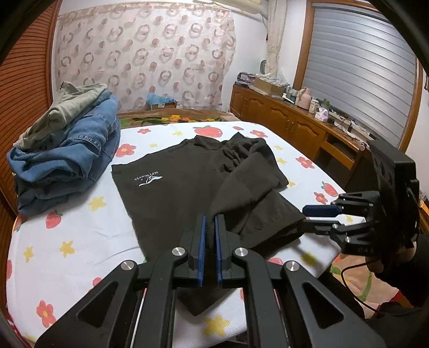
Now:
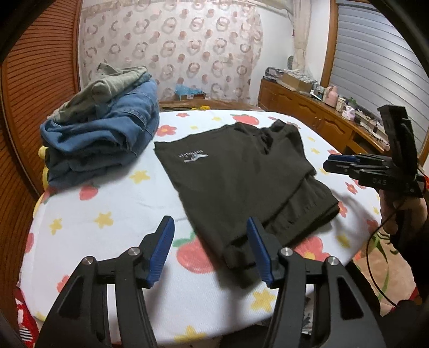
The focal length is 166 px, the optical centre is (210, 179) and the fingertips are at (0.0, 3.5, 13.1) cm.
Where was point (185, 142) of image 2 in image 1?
[141, 164]
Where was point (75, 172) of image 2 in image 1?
[41, 200]
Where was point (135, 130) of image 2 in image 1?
[88, 157]
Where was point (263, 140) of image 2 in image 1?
[225, 154]
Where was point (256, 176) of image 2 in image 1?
[212, 200]
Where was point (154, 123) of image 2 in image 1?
[112, 144]
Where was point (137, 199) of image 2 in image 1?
[94, 227]
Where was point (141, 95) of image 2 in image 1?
[96, 118]
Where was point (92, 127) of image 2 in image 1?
[49, 156]
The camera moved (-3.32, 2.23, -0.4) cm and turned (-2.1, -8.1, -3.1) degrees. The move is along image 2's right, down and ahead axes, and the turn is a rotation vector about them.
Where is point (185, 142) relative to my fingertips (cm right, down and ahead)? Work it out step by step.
Match in image 1: (141, 164)
Lens distortion: too large to triangulate
Depth by eye ≈ 28.9 cm
Right of the camera ≈ -4.5 cm
Down from the camera ≈ -6.6 cm
From the fingertips = (right, down, depth) − fingertips = (-4.5, -6.6, 28.9) − (0.0, 3.5, 13.1) = (-4.5, -10.1, 15.8) cm
Between the fingers? no
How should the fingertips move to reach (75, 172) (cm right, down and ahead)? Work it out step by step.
Match in image 1: (41, 200)
Lens distortion: too large to triangulate
Depth by eye ≈ 18.7 cm
Right of the camera ≈ -20.1 cm
Down from the camera ≈ -1.0 cm
From the fingertips = (right, down, depth) − fingertips = (-20.1, -1.0, 18.7) − (0.0, 3.5, 13.1) = (-20.1, -4.5, 5.6) cm
Between the fingers? no
